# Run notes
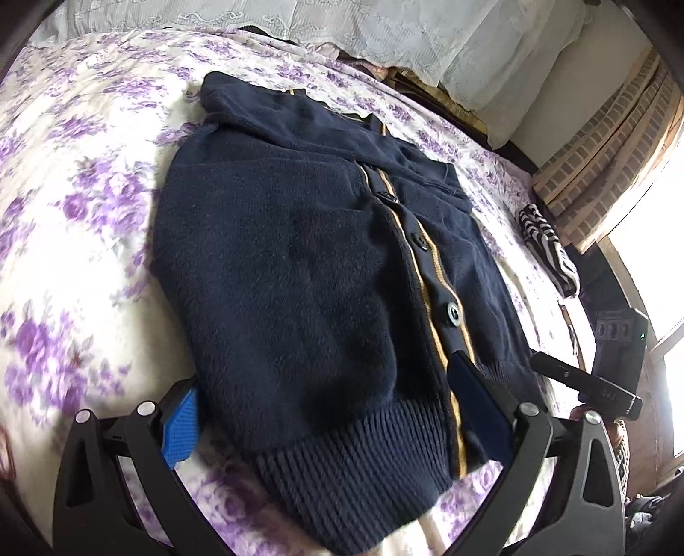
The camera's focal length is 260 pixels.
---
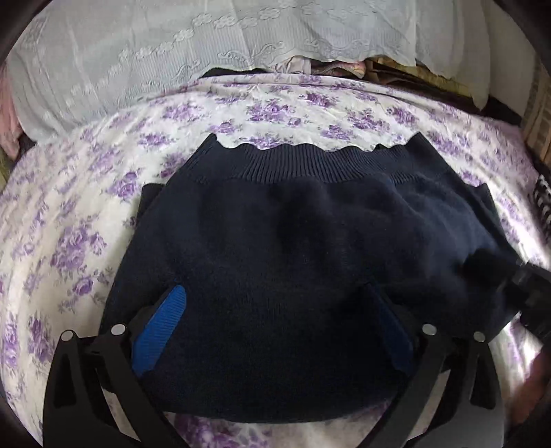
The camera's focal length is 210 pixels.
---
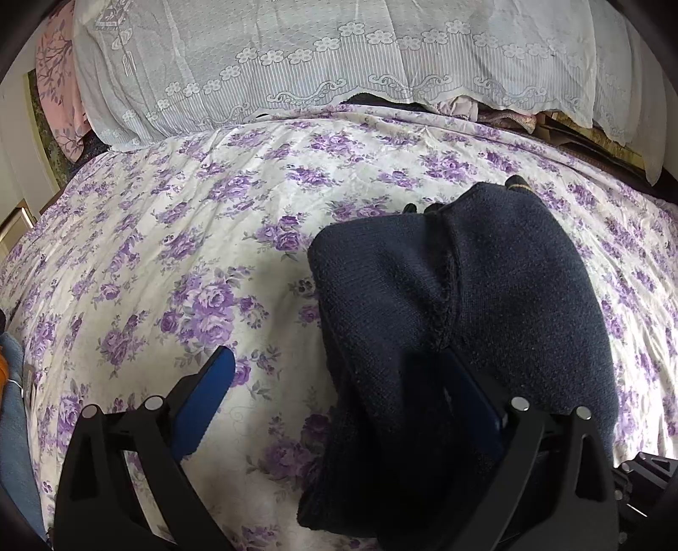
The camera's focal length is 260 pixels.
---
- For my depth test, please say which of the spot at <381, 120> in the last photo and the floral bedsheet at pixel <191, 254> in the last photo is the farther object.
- The spot at <381, 120> in the last photo.
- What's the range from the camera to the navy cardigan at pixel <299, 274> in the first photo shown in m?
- 0.13 m.
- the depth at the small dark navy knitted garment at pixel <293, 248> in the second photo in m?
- 0.12 m.
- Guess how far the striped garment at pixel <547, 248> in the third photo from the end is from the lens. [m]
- 0.39 m.
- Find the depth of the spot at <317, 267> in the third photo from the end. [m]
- 0.14 m.
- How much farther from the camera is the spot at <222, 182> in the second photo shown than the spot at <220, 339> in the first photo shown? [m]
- 0.07 m.
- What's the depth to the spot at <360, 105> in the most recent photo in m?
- 0.40 m.
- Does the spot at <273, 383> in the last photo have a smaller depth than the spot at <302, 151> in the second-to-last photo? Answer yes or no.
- Yes.
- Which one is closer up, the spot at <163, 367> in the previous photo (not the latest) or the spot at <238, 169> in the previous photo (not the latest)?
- The spot at <163, 367> in the previous photo (not the latest).
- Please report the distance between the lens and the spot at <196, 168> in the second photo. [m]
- 0.17 m.
